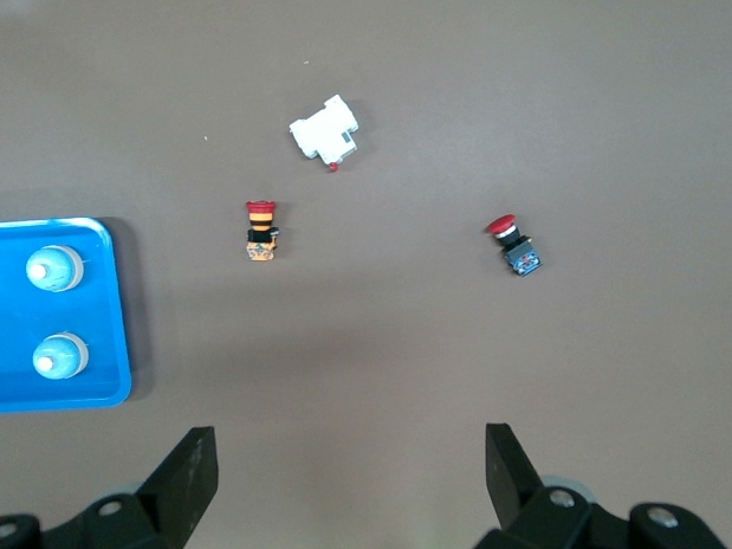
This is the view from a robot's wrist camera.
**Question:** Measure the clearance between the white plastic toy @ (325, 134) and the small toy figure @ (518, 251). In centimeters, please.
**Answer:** 19.6

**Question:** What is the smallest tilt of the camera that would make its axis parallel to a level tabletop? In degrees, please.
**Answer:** 81

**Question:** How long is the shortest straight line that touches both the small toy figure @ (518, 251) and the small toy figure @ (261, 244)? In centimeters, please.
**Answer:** 27.5

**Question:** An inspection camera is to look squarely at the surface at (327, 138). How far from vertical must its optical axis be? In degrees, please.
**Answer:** 3

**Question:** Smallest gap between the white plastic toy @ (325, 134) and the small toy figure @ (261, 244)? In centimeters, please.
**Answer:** 7.5

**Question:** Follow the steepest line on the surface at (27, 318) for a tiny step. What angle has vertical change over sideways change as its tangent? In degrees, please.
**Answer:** 1

